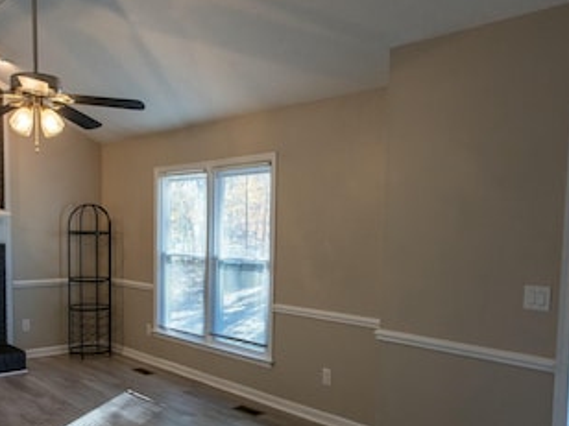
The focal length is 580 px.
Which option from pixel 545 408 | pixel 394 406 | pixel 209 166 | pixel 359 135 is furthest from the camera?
pixel 209 166

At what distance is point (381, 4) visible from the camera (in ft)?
10.4

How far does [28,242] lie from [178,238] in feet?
5.74

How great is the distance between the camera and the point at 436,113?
3.35 m

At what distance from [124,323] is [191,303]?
48.5 inches

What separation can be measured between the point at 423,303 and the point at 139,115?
3.45m

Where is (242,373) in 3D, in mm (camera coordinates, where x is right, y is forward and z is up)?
(-369, 4924, -1417)

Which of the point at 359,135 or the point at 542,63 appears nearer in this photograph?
the point at 542,63

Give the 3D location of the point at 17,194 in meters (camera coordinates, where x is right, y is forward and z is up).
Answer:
(-2.85, 6.05, 0.19)

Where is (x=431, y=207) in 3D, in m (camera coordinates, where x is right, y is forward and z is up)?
(0.83, 3.35, 0.02)

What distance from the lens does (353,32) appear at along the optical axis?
11.4ft

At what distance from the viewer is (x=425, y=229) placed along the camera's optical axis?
3373mm

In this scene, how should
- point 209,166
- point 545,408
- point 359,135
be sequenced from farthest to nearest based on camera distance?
point 209,166
point 359,135
point 545,408

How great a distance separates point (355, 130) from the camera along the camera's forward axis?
13.6 ft

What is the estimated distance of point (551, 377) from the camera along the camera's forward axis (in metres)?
2.86

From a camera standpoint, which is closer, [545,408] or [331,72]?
[545,408]

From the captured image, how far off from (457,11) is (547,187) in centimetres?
101

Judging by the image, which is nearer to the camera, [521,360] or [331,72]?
[521,360]

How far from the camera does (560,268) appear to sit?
9.41ft

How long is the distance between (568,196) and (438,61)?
104 cm

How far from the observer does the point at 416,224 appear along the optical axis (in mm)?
3419

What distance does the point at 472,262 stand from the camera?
125 inches

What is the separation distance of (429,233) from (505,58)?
99 cm
